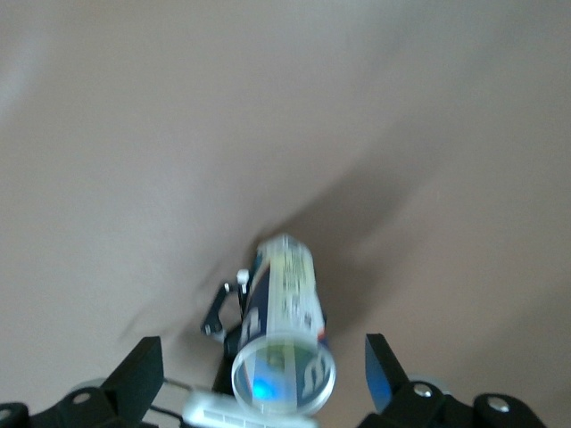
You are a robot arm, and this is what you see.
How big is the sideways gap from the hand to the can at pixel 278,314, and which way? In mm, please. Digits only. Positive means right. 5
Would the hand remain short of the can at pixel 278,314 following a 170 millimeters forward move along its axis? No.
